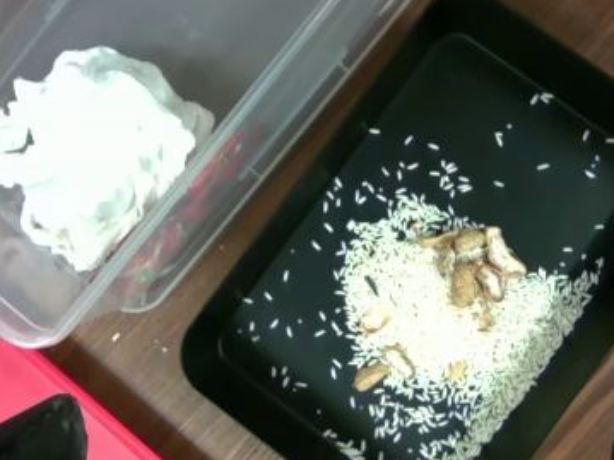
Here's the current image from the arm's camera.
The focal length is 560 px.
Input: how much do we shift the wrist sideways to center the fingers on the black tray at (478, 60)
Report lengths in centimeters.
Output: 7.7 centimeters right, approximately.
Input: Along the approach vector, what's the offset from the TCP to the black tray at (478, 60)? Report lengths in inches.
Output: Roughly 10.9 inches.
